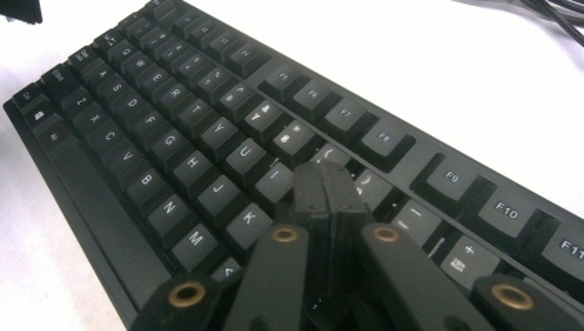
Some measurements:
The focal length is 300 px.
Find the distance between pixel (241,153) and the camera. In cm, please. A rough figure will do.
12 centimeters.
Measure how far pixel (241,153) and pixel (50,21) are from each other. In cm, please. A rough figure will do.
25 centimeters.
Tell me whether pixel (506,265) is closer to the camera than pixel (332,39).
Yes.
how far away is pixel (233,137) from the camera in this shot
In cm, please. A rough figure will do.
13 centimeters.
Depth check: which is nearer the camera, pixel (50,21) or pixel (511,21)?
Pixel (511,21).
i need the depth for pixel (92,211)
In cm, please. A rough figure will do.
13 centimeters.
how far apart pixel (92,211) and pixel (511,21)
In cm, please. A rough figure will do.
24 centimeters.
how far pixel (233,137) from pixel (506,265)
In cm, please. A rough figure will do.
11 centimeters.
